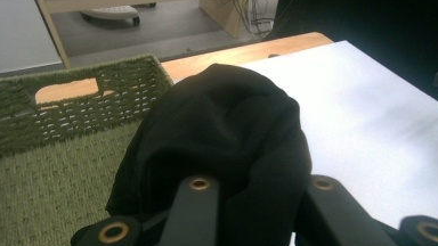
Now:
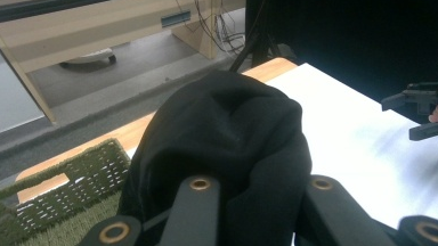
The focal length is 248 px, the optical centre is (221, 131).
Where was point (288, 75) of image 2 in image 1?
[325, 48]
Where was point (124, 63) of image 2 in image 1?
[148, 27]
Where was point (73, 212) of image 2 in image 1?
[94, 130]
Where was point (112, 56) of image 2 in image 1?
[136, 17]
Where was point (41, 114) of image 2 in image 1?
[59, 60]
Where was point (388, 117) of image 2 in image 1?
[428, 104]
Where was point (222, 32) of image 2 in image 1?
[252, 13]
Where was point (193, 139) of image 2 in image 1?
on the gripper
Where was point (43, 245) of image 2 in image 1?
[61, 153]
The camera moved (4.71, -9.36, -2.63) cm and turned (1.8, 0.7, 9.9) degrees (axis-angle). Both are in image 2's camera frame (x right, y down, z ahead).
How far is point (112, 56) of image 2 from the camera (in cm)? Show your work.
In image 1: (136, 17)
Lens distortion: small
Corrected for the turn = (136, 17) rotated by (-1.8, -0.7, -9.9) degrees = (116, 42)
Disparity in y = 42 − 56 = -14 px
Pixels from centre = 42 − 131 = -89 px
Depth = (focal length × move down − pixels from centre × move ahead) / disparity = (248 × (-9.36) − (-89) × (-2.63)) / (-14) = (-2321.28 − 234.07) / (-14) = -2555.35 / (-14) = 182.5 cm
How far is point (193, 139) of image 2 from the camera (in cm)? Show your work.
In image 1: it moves with the camera, so can't triangulate
Depth ≈ 8.5 cm
